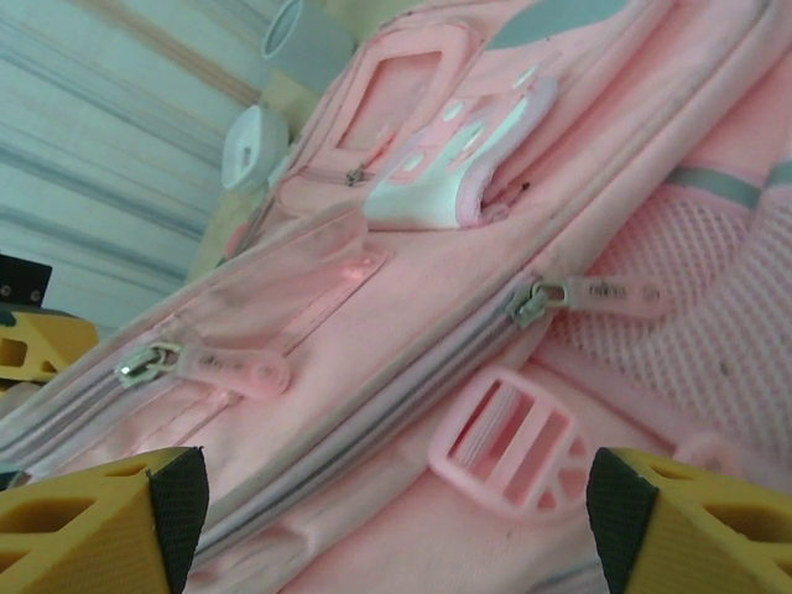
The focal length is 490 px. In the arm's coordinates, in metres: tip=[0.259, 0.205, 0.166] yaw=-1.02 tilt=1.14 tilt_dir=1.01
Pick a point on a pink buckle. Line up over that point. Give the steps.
Pink buckle: at (509, 439)
Where the gripper would land: (533, 490)
Offset right in the picture ≈ -0.006 m
Offset up in the picture ≈ 0.014 m
Picture right, in the arm's axes = (cos(yaw), sin(yaw)) = (cos(-1.02), sin(-1.02)) = (0.523, -0.852)
Picture up, in the arm's axes = (-sin(yaw), cos(yaw)) = (0.852, 0.523)
Move = offset right · picture right + offset up · picture up = -0.006 · (0.523, -0.852) + 0.014 · (0.852, 0.523) = (0.009, 0.012) m
Target = tip + move = (0.259, 0.205) + (0.009, 0.012) = (0.268, 0.217) m
Distance to move = √(0.009² + 0.012²) = 0.015 m
Lined up to begin with (within 0.02 m)? 0.015 < 0.02, so yes
